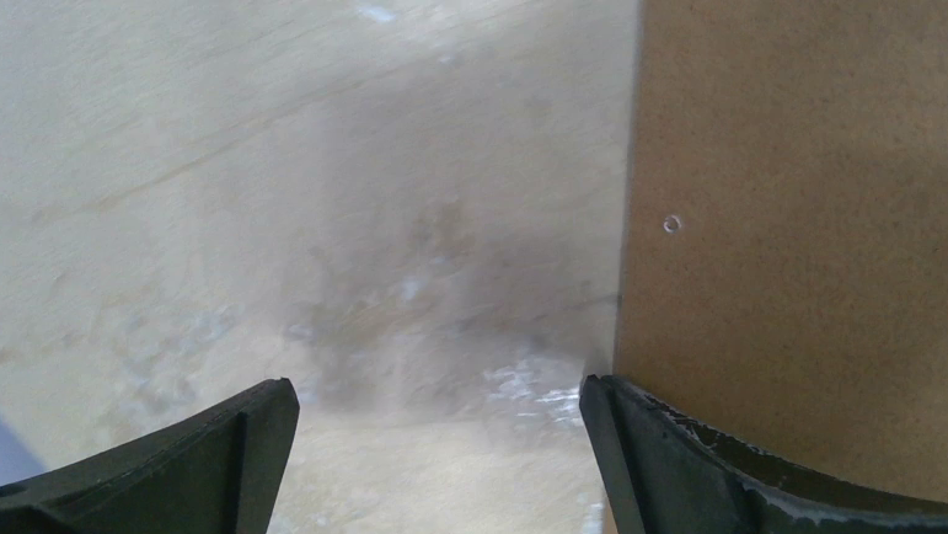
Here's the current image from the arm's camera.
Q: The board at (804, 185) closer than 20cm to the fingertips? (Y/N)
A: Y.
